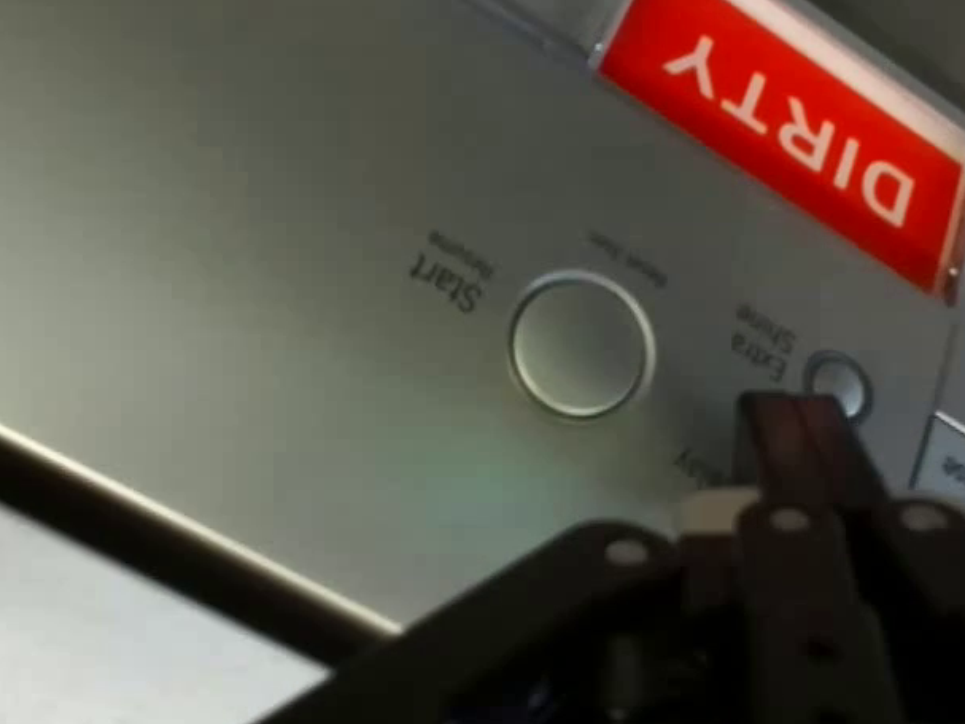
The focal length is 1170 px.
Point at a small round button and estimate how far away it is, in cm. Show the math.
Location: (582, 346)
Opposite edges: (516, 313), (642, 376)
Apparent size = √((642 - 516)² + (376 - 313)²) = 141 px
Physical size ≈ 2.1 cm
Depth = focal length · physical size / apparent size = 1170 · 2.1 / 141 = 17.4 cm
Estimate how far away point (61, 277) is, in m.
0.150
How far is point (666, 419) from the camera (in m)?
0.173
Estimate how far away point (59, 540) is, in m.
0.141
